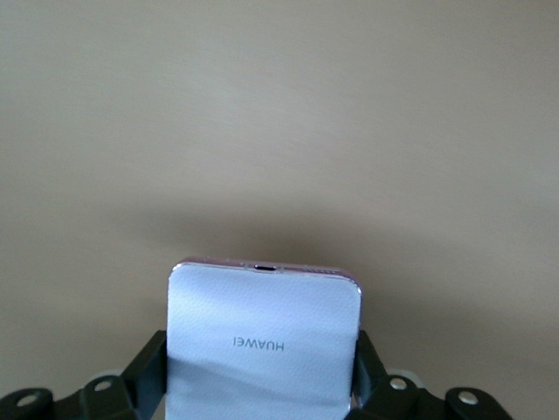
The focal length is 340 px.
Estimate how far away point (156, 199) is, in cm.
21.8
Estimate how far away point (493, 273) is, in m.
0.224
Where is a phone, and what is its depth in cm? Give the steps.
Pixel: (263, 332)
Opposite edges: (168, 338), (355, 340)
Size in pixels = √((355 − 168)² + (340 − 338)²) = 187 px
Real size ≈ 7.3 cm
Depth = focal length × real size / size in pixels = 340 × 7.3 / 187 = 13.3 cm
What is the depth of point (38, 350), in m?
0.232
